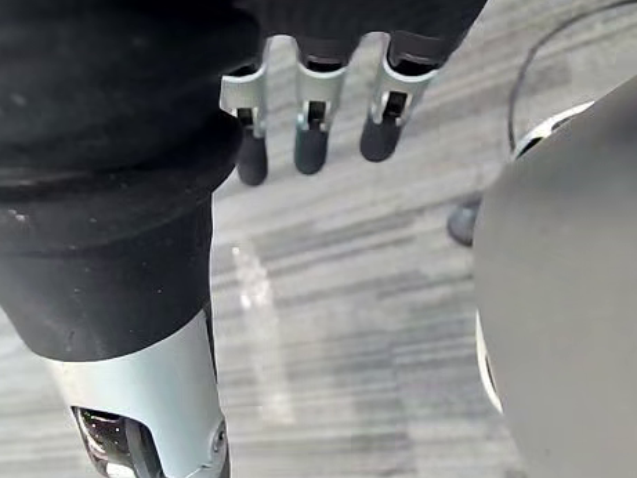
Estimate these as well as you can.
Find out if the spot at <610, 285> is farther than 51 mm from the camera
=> yes
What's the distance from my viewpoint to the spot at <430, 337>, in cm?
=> I'd estimate 53.4 cm.
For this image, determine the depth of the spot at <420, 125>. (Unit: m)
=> Estimated at 0.553 m.
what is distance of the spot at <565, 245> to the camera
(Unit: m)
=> Its depth is about 0.091 m.
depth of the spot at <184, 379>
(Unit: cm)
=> I'd say 8.1 cm.
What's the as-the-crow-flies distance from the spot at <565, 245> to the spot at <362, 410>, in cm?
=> The distance is about 51.9 cm.
